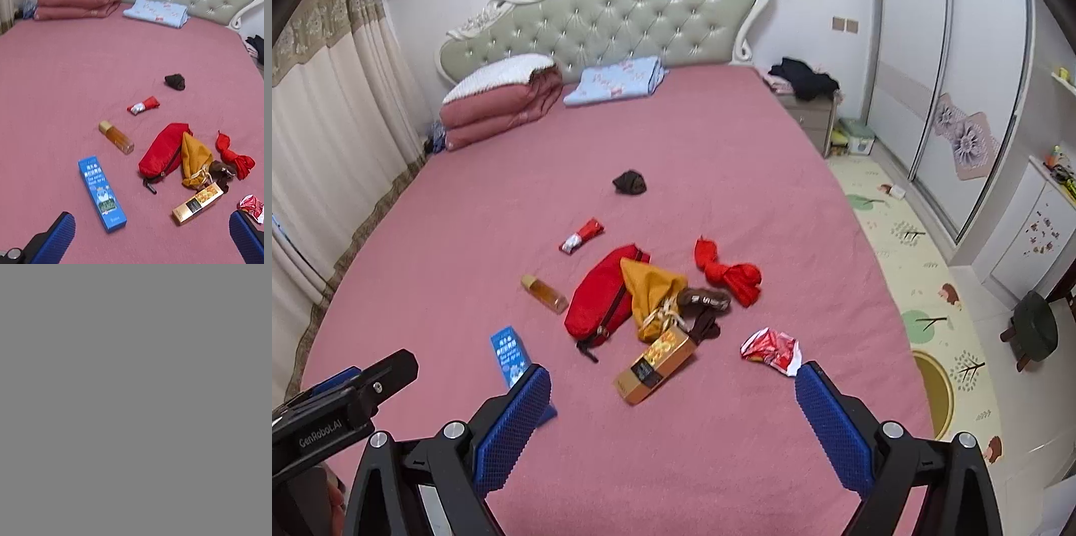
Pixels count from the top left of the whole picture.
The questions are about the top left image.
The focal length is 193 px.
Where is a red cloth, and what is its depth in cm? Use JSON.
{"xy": [234, 156], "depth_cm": 51.8}
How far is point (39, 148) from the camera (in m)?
0.472
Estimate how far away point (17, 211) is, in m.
0.370
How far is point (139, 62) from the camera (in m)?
0.775
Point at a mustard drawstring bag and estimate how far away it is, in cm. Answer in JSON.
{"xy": [193, 158], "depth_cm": 47.2}
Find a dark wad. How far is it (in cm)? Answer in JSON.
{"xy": [175, 81], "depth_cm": 67.1}
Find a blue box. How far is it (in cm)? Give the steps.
Pixel: (101, 193)
Edge pixels: (91, 198), (111, 188)
Size in pixels = √((111 − 91)² + (198 − 188)²) = 22 px
Actual size ≈ 4.7 cm
Distance from the camera = focal length × actual size / size in pixels = 193 × 4.7 / 22 = 41.2 cm
